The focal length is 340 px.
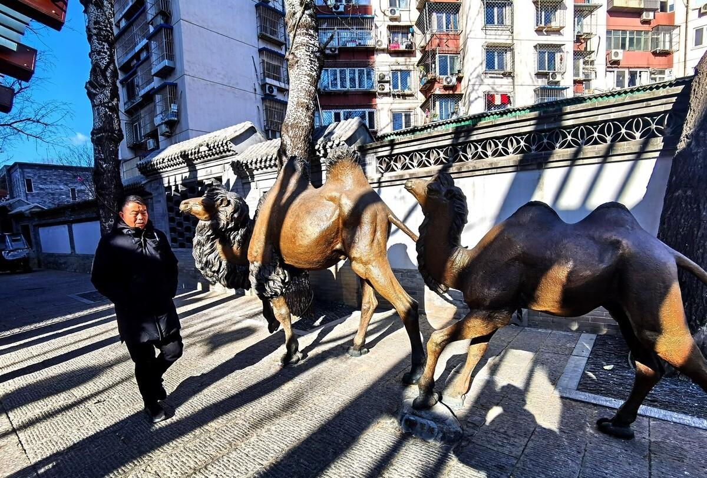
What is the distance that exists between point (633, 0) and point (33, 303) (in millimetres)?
34347

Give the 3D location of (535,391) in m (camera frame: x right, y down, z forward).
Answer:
(1.66, 1.40, 3.08)

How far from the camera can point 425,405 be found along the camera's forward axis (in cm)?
261

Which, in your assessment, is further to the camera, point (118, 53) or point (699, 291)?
point (118, 53)

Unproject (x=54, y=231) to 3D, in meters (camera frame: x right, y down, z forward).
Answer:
(-14.05, -0.35, 15.84)

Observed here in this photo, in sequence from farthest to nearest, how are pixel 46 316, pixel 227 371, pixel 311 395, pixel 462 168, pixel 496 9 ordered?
pixel 496 9, pixel 46 316, pixel 462 168, pixel 227 371, pixel 311 395

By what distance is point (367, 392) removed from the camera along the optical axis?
10.6 ft

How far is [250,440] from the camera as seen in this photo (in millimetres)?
2588

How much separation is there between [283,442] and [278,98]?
21.4 metres

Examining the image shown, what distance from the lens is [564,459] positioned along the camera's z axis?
87.6 inches

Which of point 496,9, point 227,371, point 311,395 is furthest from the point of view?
point 496,9

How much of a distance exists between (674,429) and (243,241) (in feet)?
13.9

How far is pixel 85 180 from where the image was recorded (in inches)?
1021

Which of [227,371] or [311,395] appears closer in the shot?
[311,395]

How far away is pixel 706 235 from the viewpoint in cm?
318

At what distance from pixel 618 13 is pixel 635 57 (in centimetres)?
330

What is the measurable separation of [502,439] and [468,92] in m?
21.3

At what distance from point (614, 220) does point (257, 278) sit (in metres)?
3.27

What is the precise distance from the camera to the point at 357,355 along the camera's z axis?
4090mm

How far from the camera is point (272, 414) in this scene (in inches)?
115

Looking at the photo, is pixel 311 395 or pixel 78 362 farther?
pixel 78 362

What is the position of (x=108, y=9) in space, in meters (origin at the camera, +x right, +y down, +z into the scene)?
(-5.30, -4.97, 7.30)

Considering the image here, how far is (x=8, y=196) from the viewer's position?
1029 inches
